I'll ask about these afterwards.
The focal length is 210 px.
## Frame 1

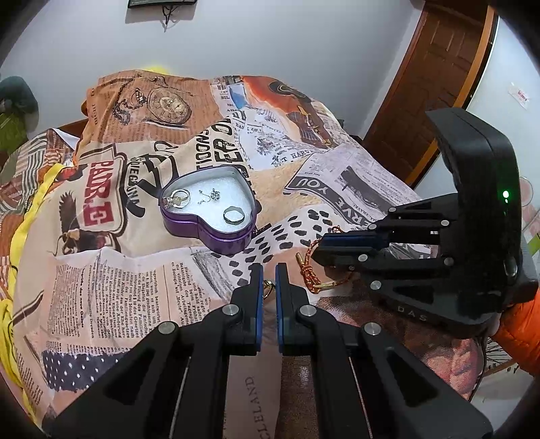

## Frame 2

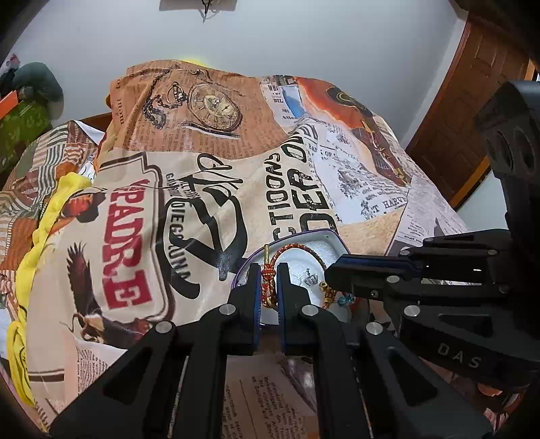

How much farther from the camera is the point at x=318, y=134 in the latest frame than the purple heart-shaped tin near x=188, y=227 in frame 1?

5.2 inches

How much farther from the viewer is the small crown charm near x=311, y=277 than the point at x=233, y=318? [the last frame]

About 3.0 inches

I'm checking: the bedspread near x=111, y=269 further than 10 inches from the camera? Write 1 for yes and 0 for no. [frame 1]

0

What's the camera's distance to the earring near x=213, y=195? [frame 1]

About 8.6 inches

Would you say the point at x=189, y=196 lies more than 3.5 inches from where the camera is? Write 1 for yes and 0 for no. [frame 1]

1

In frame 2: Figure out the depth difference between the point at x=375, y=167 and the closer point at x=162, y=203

About 7.1 inches

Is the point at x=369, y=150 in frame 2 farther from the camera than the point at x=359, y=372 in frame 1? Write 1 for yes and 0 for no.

1

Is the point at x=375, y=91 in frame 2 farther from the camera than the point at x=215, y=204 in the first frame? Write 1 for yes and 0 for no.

1

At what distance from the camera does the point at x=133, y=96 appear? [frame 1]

About 13.6 inches

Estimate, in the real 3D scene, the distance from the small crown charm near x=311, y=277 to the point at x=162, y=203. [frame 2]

About 5.7 inches

